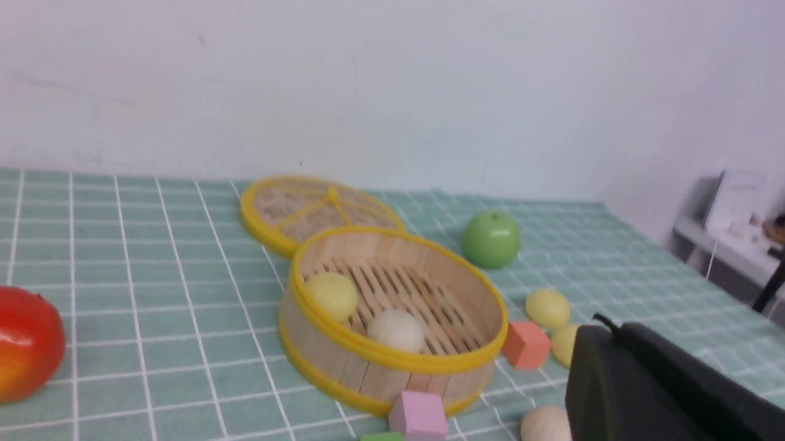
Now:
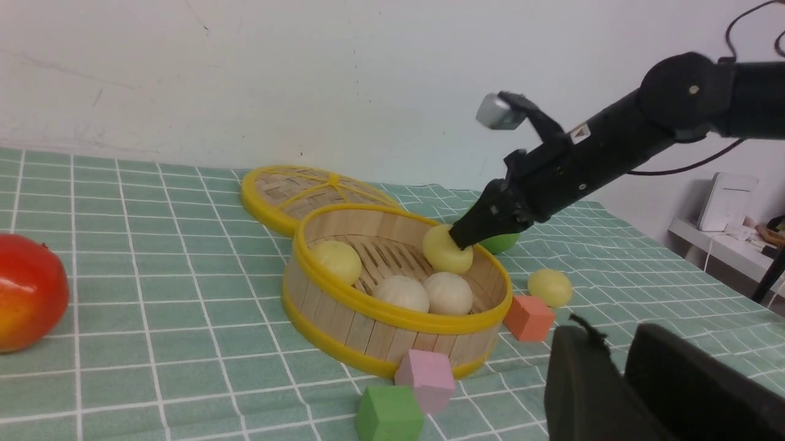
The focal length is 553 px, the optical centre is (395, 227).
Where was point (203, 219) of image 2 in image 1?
[201, 242]
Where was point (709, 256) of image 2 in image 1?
[713, 258]
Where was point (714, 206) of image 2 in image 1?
[720, 204]
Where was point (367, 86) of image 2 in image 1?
[368, 96]
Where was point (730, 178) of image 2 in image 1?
[737, 174]
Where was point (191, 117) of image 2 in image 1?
[190, 132]
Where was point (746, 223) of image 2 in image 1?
[752, 220]
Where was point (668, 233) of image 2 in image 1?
[673, 232]
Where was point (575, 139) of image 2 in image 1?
moved
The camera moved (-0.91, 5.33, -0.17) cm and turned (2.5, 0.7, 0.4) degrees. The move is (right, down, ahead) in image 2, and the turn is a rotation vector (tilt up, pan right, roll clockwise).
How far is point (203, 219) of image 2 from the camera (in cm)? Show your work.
In image 1: (201, 242)
Lens distortion: small
With the camera's turn undone = (201, 242) rotated by (-2.5, -0.7, -0.4) degrees = (193, 268)
Shift in y = 268 - 219 = 49 px
Pixels from centre = 268 - 227 = 41 px
Depth = (focal length × move down - pixels from centre × move ahead) / shift = (553 × 5.33 - 41 × (-0.17)) / 49 = (2947.49 - (-6.97)) / 49 = 2954.46 / 49 = 60.3 cm
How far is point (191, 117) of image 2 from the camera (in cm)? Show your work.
In image 1: (190, 132)
Lens distortion: small
With the camera's turn undone = (190, 132) rotated by (-2.5, -0.7, -0.4) degrees = (183, 158)
Shift in y = 158 - 117 = 41 px
Pixels from centre = 158 - 227 = -69 px
Depth = (focal length × move down - pixels from centre × move ahead) / shift = (553 × 5.33 - (-69) × (-0.17)) / 41 = (2947.49 - 11.73) / 41 = 2935.76 / 41 = 71.6 cm
